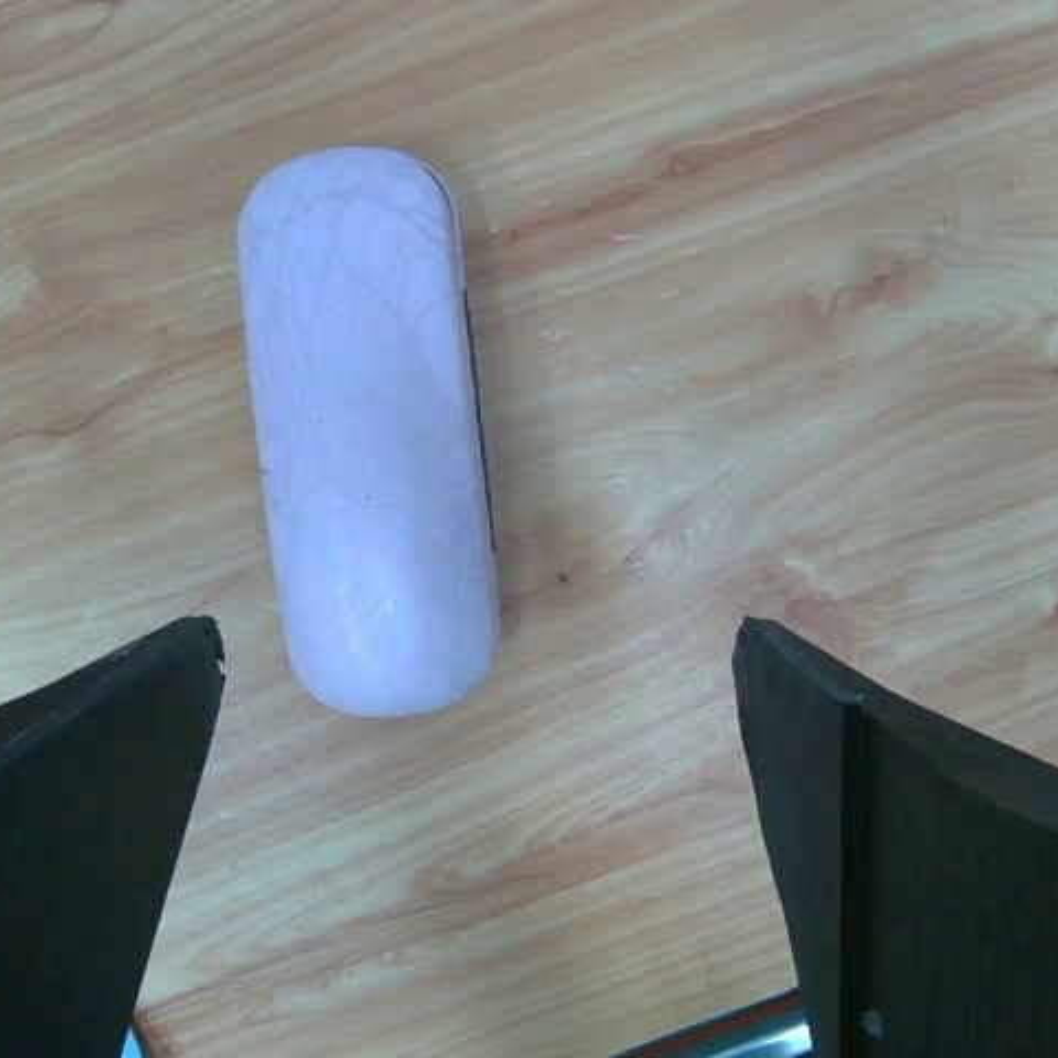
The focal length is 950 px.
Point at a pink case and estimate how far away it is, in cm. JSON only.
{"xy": [360, 358], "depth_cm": 25.3}
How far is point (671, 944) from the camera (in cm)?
30.1
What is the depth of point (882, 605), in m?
0.296
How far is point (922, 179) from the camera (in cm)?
29.0
